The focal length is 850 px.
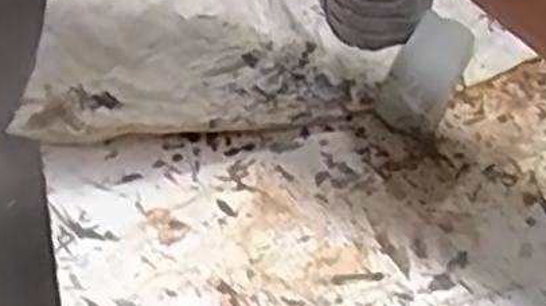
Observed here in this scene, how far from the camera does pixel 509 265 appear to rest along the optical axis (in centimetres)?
40.7

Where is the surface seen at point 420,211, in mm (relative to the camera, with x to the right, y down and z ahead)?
(75, 30, 431)

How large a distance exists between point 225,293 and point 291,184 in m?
0.073

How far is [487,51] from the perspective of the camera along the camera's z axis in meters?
0.526

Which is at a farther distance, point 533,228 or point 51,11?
point 51,11

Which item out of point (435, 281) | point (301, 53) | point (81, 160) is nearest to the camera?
point (435, 281)

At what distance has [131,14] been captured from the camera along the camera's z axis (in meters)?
0.546

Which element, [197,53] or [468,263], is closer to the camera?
[468,263]

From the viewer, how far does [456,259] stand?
0.409 metres

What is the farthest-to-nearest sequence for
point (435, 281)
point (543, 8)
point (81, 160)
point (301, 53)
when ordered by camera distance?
point (301, 53)
point (81, 160)
point (435, 281)
point (543, 8)

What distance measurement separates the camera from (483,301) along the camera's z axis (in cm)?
39.2

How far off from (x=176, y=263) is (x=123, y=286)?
27 mm

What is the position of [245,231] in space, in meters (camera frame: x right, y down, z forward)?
(-0.013, 0.039, 0.425)

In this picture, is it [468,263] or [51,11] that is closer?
[468,263]

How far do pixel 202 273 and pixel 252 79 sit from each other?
0.442 ft

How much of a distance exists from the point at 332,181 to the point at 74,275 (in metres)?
0.135

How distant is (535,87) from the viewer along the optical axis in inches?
19.29

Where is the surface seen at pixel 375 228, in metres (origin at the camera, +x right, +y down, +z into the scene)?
(0.051, 0.038, 0.423)

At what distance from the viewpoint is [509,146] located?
1.511ft

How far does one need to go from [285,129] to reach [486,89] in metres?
0.121

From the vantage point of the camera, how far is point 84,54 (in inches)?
20.31

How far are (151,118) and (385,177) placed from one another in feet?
0.423

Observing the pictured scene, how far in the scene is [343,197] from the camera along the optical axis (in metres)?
0.438
